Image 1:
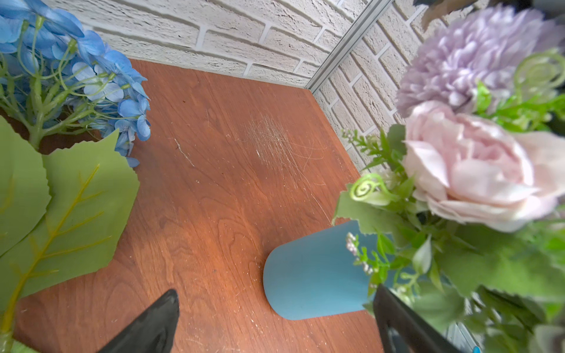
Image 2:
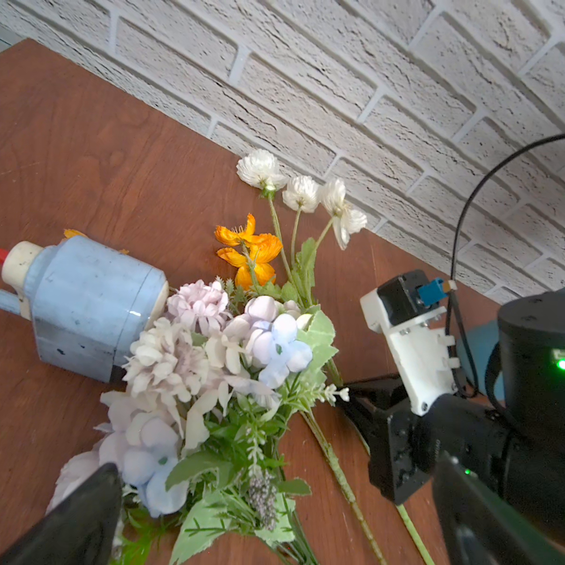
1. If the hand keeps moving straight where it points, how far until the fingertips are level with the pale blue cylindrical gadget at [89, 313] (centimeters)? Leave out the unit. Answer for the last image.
9.2
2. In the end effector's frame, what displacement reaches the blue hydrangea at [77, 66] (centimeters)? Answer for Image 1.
left by 20.5, up by 9.8, forward by 17.5
